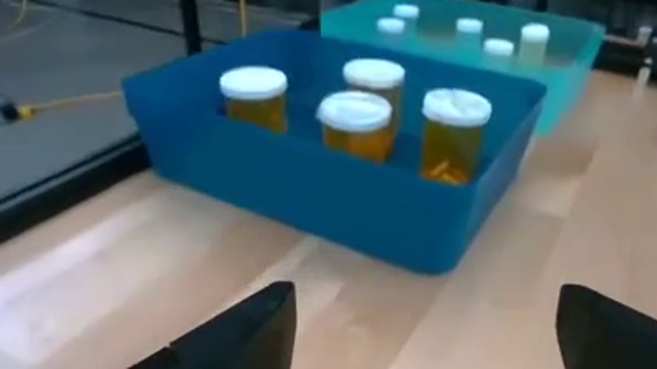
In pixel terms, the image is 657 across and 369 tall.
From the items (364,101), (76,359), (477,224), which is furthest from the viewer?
(364,101)

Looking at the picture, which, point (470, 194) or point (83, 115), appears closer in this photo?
point (470, 194)

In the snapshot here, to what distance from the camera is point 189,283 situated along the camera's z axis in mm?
305

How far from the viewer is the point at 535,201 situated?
38.3cm

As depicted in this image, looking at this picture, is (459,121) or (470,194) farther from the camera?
(459,121)

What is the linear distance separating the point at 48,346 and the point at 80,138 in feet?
7.002

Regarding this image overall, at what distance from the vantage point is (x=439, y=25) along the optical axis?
2.061ft

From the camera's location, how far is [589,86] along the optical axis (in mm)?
592

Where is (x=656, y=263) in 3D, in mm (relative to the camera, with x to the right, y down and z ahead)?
(209, 50, 320)

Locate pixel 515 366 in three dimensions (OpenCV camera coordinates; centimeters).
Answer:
(9.2, 8.9, 25.0)

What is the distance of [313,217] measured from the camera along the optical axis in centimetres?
33.3

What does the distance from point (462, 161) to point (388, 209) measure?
0.097 meters

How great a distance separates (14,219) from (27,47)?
10.601 feet

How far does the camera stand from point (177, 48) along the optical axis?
3.161 m

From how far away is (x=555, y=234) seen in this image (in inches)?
13.62

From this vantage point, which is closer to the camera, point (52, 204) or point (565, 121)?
point (52, 204)

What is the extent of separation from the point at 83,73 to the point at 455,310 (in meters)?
2.864

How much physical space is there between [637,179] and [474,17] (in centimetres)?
28.4

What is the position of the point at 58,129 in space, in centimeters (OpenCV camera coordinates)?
(-107.4, -21.5, 226.9)

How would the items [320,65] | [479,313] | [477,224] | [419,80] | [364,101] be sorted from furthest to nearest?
[320,65] → [419,80] → [364,101] → [477,224] → [479,313]

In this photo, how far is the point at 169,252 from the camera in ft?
1.078

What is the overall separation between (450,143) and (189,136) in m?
0.171

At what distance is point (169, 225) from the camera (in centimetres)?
35.3
